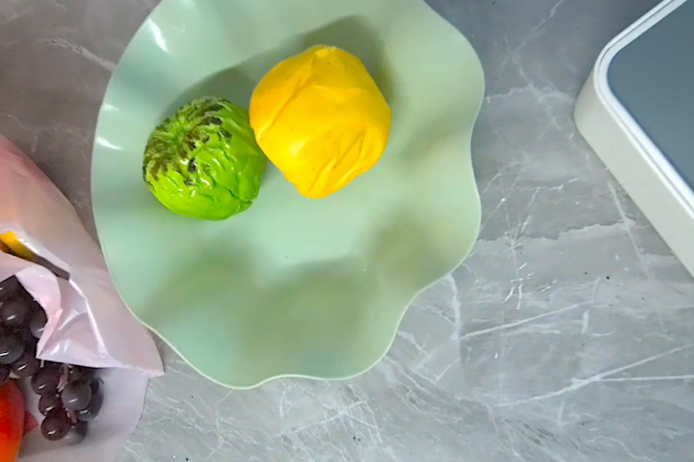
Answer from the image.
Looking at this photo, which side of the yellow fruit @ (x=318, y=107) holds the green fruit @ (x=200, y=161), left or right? left
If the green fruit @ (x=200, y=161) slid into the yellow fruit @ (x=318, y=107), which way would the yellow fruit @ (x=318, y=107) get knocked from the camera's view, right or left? right
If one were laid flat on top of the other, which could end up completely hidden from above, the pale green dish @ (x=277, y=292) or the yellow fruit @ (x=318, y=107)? the yellow fruit
